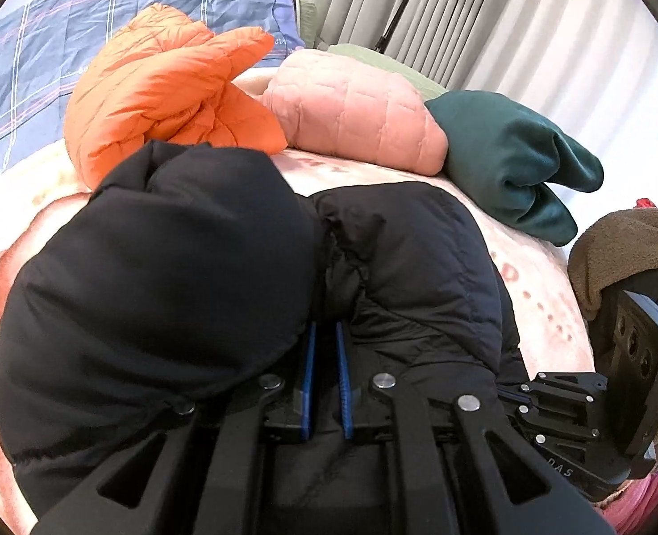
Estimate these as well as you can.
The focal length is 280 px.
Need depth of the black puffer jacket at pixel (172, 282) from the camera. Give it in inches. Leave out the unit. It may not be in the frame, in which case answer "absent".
2.5
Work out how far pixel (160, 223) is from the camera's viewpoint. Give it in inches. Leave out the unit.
2.4
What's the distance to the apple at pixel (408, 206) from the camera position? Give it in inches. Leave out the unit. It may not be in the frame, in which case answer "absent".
absent
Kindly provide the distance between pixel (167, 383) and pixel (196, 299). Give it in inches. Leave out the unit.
1.0
